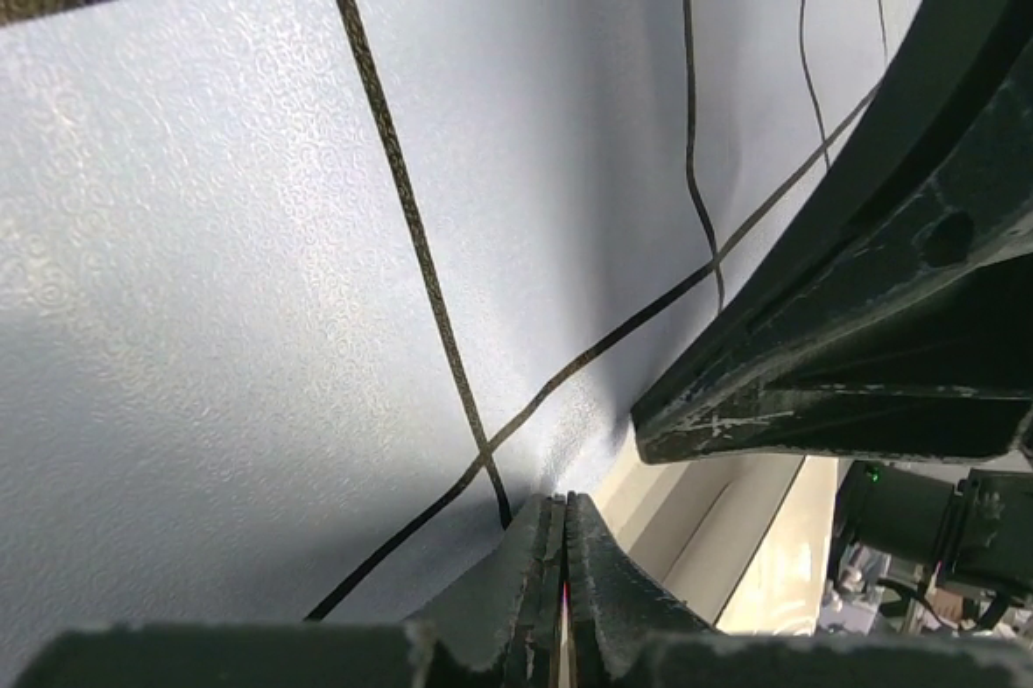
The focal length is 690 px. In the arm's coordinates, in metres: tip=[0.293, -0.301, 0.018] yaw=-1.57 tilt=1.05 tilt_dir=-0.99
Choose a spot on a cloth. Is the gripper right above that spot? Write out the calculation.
Cloth: at (212, 315)
Where the gripper would land: (542, 503)
Gap right in the image ~ -0.066 m
Gap up in the image ~ 0.054 m
Image right, in the arm's axes = (cos(yaw), sin(yaw)) = (cos(-1.57), sin(-1.57)) = (0.001, -1.000)
Image up, in the arm's axes = (-sin(yaw), cos(yaw)) = (1.000, 0.001)
Move = gap right * image right + gap up * image up = -0.066 * (0.001, -1.000) + 0.054 * (1.000, 0.001) = (0.054, 0.066) m
Goal = tip + move = (0.293, -0.301) + (0.054, 0.066) = (0.347, -0.235) m
Distance to move = sqrt(0.054**2 + 0.066**2) = 0.085 m
Lined up (within 0.02 m)? 0.085 >= 0.02, so no
